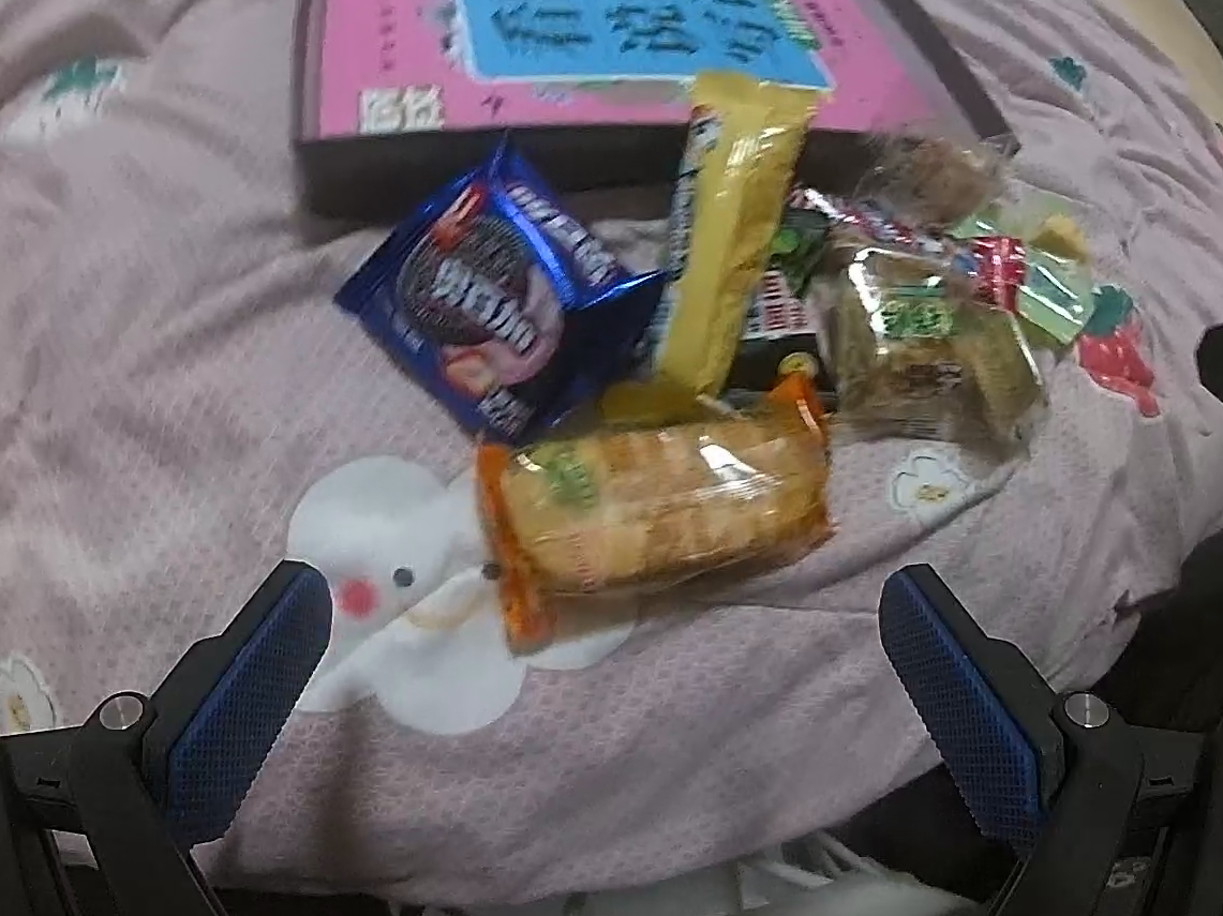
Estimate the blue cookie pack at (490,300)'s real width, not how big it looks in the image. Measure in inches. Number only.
2.8
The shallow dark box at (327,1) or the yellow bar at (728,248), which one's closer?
yellow bar
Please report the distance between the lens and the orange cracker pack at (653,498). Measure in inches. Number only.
6.1
